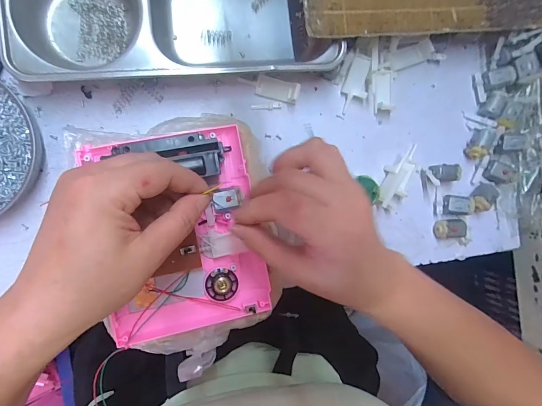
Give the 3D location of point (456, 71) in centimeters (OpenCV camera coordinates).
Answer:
(19.3, -13.7, 35.8)

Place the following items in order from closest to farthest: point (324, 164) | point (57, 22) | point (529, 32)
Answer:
point (324, 164) < point (57, 22) < point (529, 32)

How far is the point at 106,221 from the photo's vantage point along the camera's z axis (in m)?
0.158

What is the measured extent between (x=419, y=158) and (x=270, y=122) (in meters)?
0.159

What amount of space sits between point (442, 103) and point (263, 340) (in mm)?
321

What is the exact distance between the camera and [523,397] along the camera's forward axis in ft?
0.869

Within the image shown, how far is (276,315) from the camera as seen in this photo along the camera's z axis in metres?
0.372

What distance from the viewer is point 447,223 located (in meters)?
0.344

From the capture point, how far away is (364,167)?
1.108 ft

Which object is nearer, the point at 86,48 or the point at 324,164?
the point at 324,164

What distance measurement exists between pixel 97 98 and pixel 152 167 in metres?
0.156

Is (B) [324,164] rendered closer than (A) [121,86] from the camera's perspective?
Yes

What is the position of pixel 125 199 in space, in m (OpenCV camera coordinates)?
(-0.079, -0.002, 0.168)

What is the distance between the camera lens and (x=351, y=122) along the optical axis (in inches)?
13.14

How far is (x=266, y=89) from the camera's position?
31.3 centimetres

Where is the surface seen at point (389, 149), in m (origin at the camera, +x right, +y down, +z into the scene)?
(0.120, -0.055, 0.345)

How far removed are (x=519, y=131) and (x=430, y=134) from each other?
9.5cm

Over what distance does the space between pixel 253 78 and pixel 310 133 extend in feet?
0.251

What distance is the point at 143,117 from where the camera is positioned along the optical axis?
29.3 cm

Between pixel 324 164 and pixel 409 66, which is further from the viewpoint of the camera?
pixel 409 66

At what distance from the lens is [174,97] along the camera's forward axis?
29.7cm

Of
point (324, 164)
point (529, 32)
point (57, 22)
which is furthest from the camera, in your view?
point (529, 32)

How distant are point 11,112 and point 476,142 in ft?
1.447
